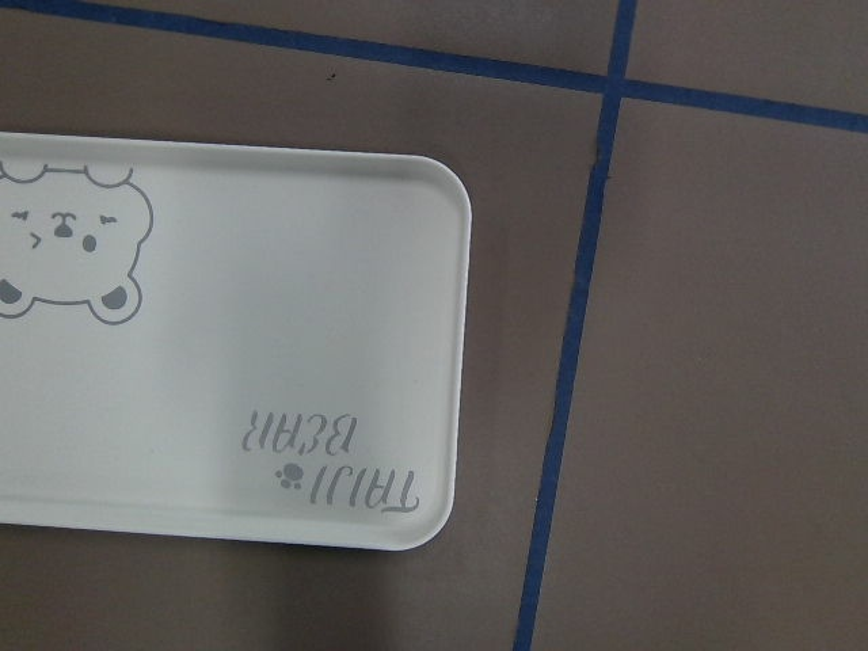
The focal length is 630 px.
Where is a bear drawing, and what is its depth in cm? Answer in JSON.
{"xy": [61, 244], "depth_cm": 36.2}
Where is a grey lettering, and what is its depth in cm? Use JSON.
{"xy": [332, 483], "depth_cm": 36.8}
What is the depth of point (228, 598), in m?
0.373
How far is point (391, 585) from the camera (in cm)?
37.2
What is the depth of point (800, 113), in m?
0.355
